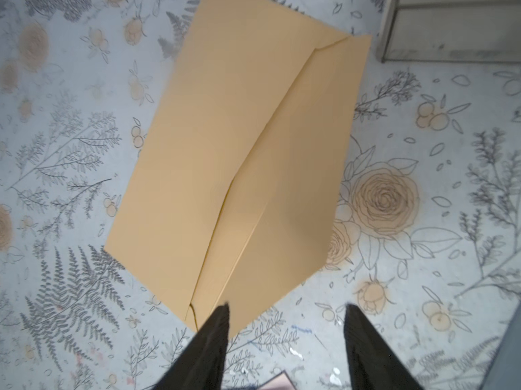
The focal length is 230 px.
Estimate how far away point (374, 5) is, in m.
0.133
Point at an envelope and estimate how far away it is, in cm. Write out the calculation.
Pixel: (223, 225)
Endpoints: (187, 324), (306, 16)
Span in the image = sqrt((306 - 187)^2 + (324 - 16)^2) = 330 px
Actual span: about 22.2 cm
Distance from the camera = focal length * actual span / span in the image = 230 * 22.2 / 330 = 15.5 cm
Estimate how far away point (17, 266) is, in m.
0.226
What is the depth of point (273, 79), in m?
0.151
